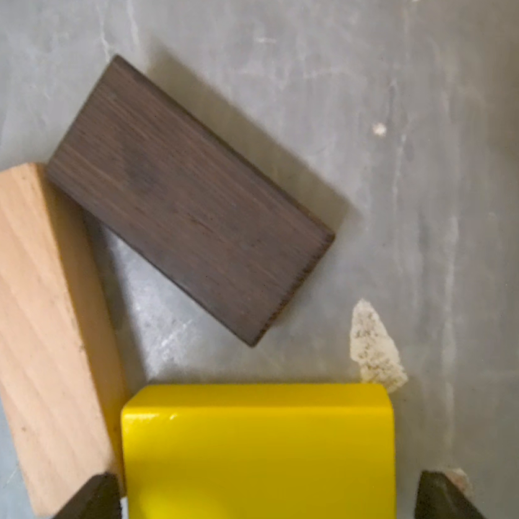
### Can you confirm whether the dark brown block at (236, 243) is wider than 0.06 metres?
No

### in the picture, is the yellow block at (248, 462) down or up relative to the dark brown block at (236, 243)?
Down

